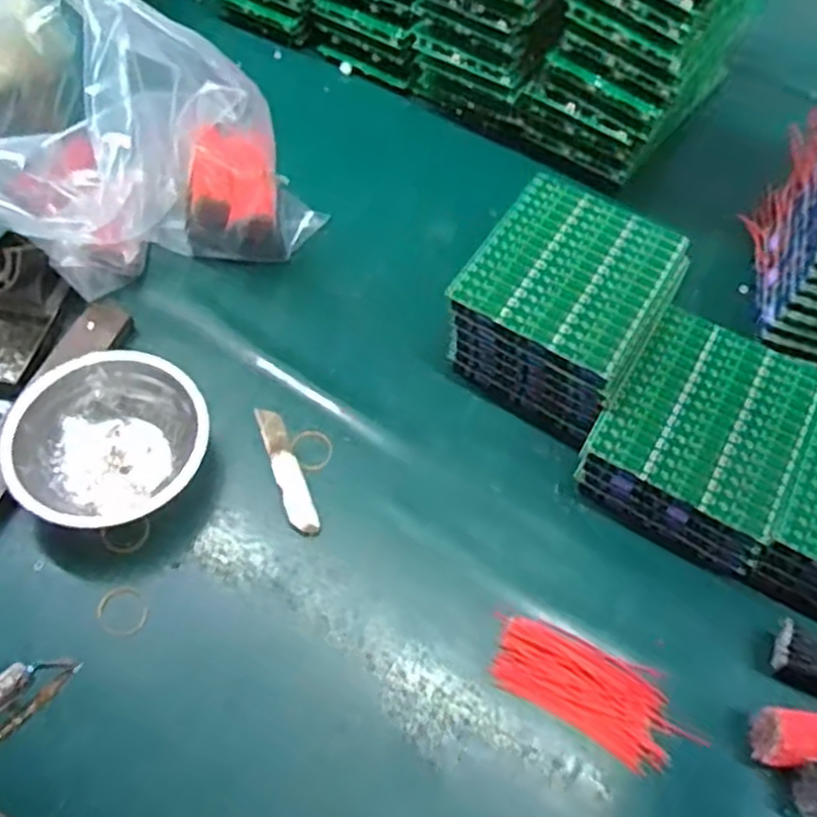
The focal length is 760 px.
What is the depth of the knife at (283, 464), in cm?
52.9
